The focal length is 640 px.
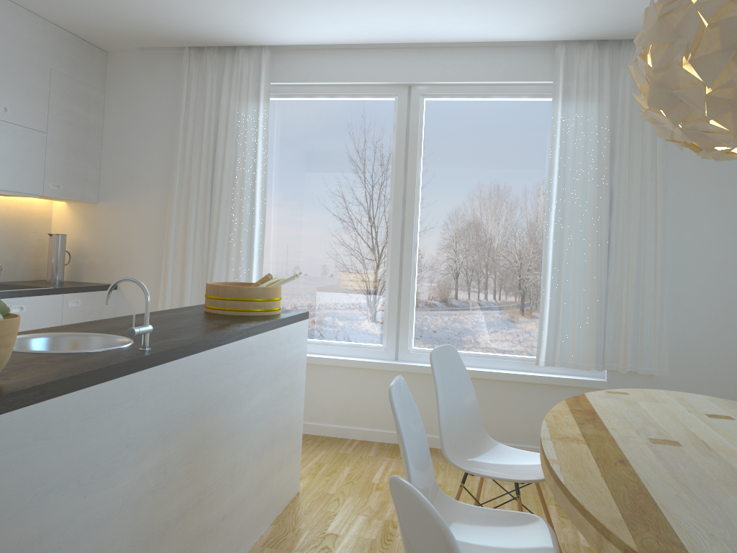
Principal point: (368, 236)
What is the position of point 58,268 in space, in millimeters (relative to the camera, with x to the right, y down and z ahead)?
(-2255, 237, 4635)

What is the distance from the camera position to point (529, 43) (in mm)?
4223

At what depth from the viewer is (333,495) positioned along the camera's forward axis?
3330 mm

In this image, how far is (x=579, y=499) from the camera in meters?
1.48

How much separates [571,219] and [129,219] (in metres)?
3.16

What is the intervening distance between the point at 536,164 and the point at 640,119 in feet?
2.27

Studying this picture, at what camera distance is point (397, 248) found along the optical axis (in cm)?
441

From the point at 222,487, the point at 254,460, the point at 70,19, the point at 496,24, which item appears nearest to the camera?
the point at 222,487

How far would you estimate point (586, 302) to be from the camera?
13.1ft

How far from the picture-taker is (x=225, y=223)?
451 centimetres

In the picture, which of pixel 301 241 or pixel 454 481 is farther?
pixel 301 241

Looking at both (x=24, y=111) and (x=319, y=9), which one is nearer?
(x=319, y=9)

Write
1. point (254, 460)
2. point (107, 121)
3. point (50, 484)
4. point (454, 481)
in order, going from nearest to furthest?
point (50, 484) → point (254, 460) → point (454, 481) → point (107, 121)

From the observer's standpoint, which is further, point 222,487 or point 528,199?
point 528,199

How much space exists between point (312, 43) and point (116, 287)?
2.30 m

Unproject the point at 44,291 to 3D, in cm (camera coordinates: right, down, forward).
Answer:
(-203, 35, 400)

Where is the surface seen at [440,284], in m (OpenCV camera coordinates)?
(0.49, 0.33, 4.38)

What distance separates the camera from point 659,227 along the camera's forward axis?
3.95 metres

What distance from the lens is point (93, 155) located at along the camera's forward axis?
4.74 meters

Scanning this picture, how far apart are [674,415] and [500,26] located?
8.20ft

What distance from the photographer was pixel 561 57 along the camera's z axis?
4132 millimetres

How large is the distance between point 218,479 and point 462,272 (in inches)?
95.4

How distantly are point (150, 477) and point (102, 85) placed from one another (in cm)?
373
